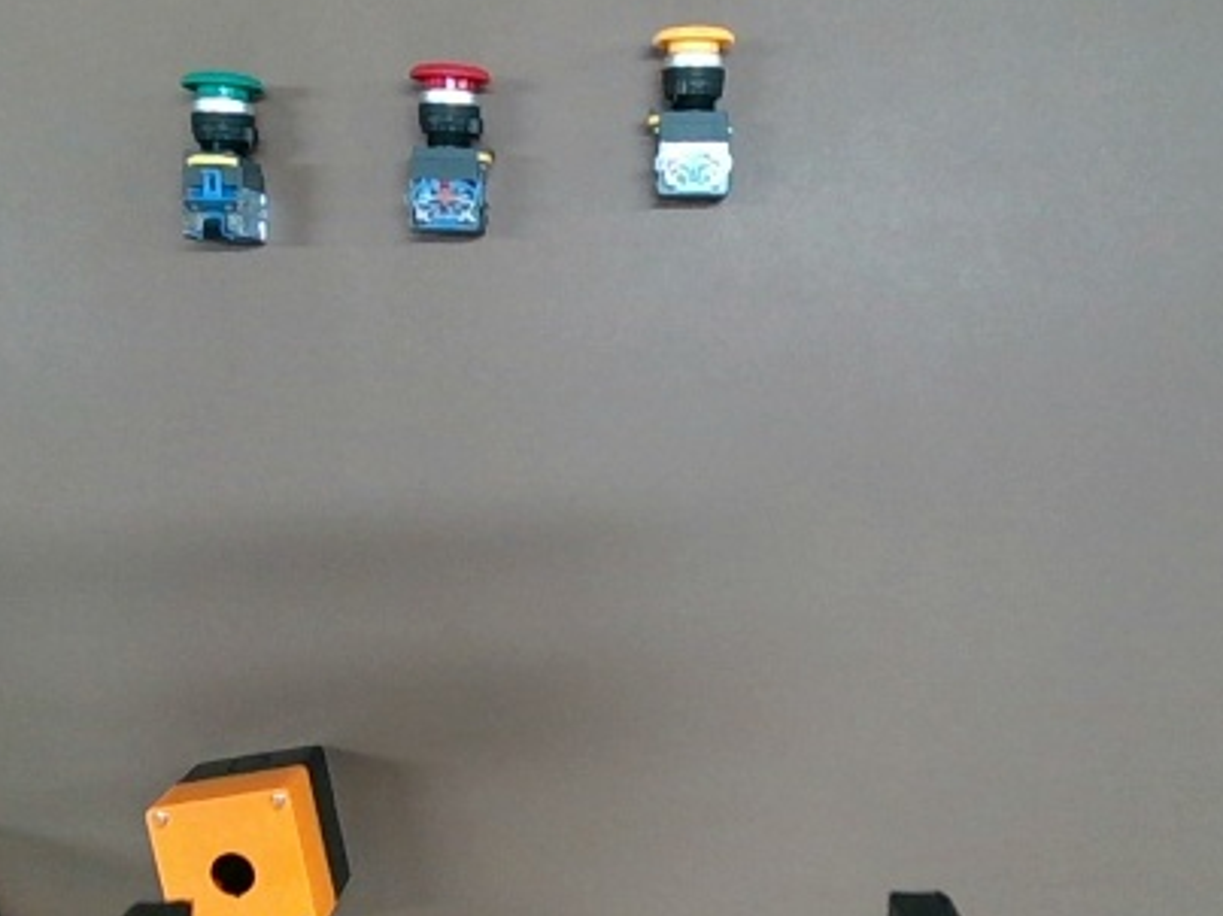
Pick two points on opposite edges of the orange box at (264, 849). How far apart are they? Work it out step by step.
Actual size ≈ 8.7 cm
Opposite edges: (160, 867), (340, 837)
Size in pixels = √((340 - 160)² + (867 - 837)²) = 182 px
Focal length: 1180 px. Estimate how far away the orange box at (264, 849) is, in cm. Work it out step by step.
Distance = focal length · actual size / size in pixels = 1180 · 8.7 / 182 = 56.4 cm
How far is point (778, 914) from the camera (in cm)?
63.1
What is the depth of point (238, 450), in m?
0.605
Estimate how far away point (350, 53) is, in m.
0.578
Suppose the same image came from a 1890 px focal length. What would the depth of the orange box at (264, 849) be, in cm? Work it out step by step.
Distance = focal length · actual size / size in pixels = 1890 · 8.7 / 182 = 90.3 cm
